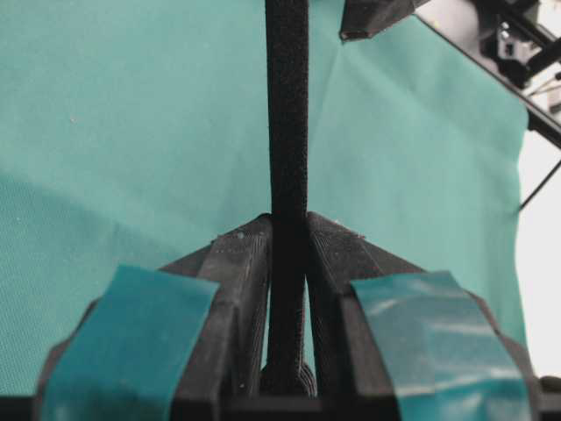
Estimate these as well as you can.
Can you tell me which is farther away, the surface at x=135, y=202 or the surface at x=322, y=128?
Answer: The surface at x=322, y=128
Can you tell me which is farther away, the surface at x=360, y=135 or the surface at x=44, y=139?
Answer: The surface at x=360, y=135
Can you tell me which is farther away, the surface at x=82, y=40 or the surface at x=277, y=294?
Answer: The surface at x=82, y=40
